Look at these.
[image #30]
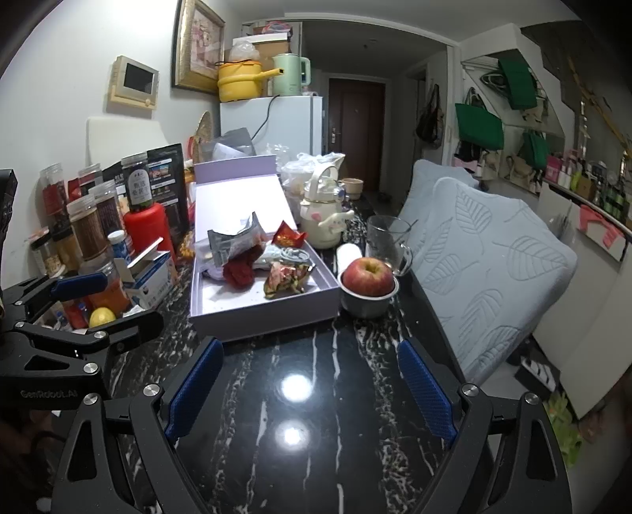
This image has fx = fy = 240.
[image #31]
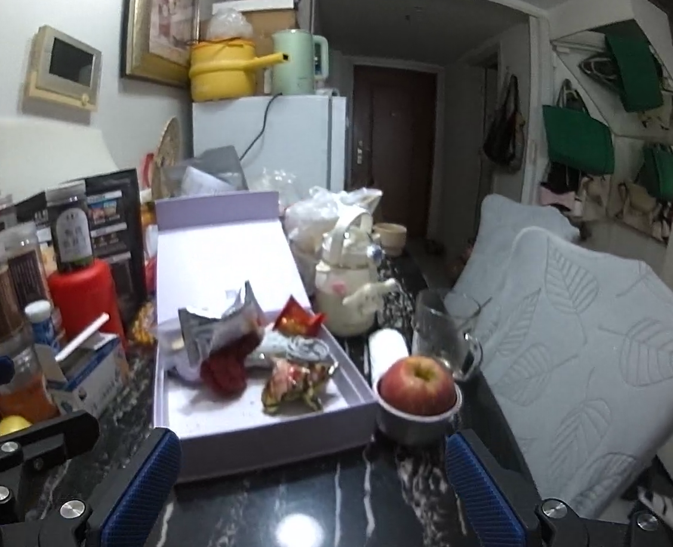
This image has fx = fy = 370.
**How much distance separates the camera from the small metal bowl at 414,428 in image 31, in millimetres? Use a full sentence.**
The small metal bowl at 414,428 in image 31 appears at a camera distance of 334 millimetres.

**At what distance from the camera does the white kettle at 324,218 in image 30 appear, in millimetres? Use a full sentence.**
Along the camera's viewing axis, the white kettle at 324,218 in image 30 is 514 millimetres out.

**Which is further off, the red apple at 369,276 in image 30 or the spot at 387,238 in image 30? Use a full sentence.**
From the camera's viewpoint, the farther of the red apple at 369,276 in image 30 and the spot at 387,238 in image 30 is the spot at 387,238 in image 30.

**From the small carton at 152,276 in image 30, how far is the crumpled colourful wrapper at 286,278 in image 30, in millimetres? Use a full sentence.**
The direct distance between the small carton at 152,276 in image 30 and the crumpled colourful wrapper at 286,278 in image 30 works out to 245 millimetres.

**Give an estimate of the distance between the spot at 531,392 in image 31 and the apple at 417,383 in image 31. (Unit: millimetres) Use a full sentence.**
The direct distance between the spot at 531,392 in image 31 and the apple at 417,383 in image 31 works out to 266 millimetres.

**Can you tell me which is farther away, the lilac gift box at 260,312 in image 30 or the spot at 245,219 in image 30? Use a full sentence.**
Seen from the camera, of the lilac gift box at 260,312 in image 30 and the spot at 245,219 in image 30 the further one is the spot at 245,219 in image 30.

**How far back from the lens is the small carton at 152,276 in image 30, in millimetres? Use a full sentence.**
The estimated depth of the small carton at 152,276 in image 30 from the camera is 370 millimetres.

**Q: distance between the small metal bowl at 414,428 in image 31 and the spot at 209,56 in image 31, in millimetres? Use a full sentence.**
Measured point to point, the small metal bowl at 414,428 in image 31 and the spot at 209,56 in image 31 are 1175 millimetres apart.

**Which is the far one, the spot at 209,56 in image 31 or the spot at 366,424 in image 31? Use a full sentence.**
For the spot at 209,56 in image 31 versus the spot at 366,424 in image 31, the deeper object is the spot at 209,56 in image 31.

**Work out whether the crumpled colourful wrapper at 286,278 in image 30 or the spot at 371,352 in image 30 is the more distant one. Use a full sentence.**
Measured from the camera, the farther of the crumpled colourful wrapper at 286,278 in image 30 and the spot at 371,352 in image 30 is the crumpled colourful wrapper at 286,278 in image 30.

